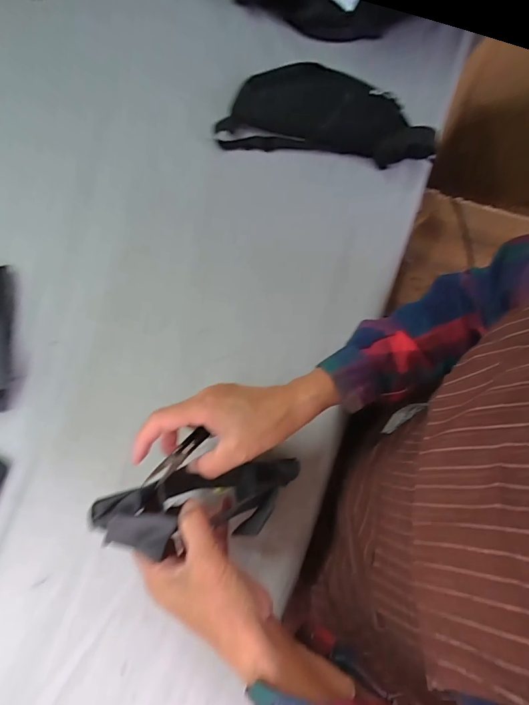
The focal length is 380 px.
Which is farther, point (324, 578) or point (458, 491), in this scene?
point (324, 578)

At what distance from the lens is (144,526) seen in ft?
0.94

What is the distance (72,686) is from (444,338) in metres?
0.45

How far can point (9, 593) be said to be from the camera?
35.1cm

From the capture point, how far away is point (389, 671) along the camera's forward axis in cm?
34.1

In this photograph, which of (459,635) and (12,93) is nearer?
(459,635)

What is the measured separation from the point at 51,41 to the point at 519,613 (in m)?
1.24

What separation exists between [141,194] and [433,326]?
0.95 m

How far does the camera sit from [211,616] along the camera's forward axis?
249 millimetres

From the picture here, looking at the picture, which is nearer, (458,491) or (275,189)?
(458,491)

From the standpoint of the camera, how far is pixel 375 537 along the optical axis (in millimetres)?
340

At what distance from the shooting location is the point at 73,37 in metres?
0.83

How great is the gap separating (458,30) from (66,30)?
86.2 centimetres

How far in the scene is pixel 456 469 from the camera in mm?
233

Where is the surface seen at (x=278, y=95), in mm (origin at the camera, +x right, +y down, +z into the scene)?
(21, -377, 552)

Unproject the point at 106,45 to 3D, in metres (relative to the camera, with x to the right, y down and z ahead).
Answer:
(-0.334, -0.650, 0.795)

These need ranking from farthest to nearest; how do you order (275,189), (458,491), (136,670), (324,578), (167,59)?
(167,59)
(275,189)
(324,578)
(136,670)
(458,491)

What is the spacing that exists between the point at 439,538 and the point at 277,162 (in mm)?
560

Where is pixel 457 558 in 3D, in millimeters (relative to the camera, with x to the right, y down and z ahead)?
(107, 114, 208)

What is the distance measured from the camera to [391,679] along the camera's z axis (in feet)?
1.11

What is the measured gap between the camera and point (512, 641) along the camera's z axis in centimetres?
17.4

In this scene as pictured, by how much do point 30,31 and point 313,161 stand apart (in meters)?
0.81

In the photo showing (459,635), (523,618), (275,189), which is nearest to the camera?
(523,618)
